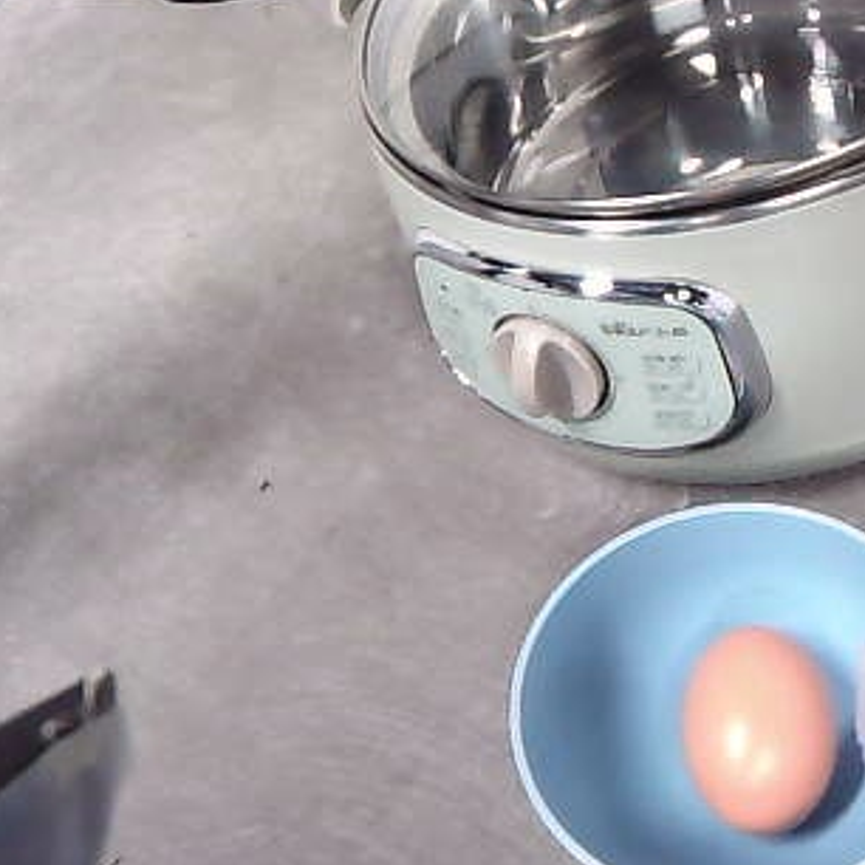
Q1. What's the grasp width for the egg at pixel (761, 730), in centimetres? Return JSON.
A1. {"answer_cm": 4.3}

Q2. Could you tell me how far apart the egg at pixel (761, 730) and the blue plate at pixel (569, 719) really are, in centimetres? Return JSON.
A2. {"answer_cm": 5.6}

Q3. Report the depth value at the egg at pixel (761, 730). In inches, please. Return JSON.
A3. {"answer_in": 13.8}

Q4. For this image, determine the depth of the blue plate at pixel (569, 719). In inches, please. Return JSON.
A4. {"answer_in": 14.6}

